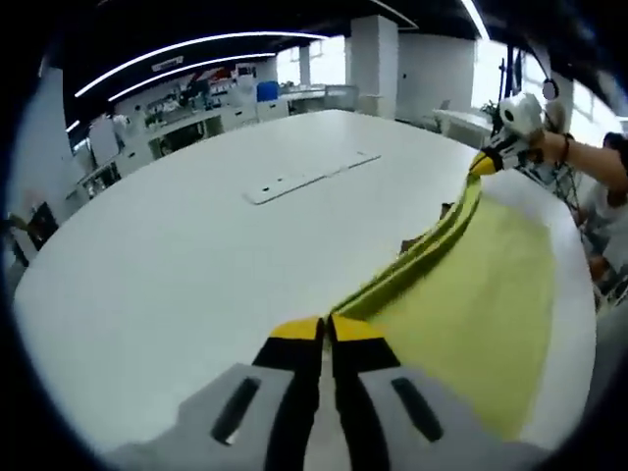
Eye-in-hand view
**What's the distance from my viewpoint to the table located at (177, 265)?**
Estimated at 0.199 meters.

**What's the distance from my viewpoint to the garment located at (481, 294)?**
Estimated at 0.155 meters.

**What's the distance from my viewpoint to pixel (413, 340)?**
Estimated at 0.133 meters.

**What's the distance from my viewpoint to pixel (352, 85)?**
Estimated at 2.193 meters.

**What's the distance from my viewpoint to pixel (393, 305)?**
Estimated at 0.157 meters.

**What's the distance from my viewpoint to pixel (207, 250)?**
Estimated at 0.218 meters.

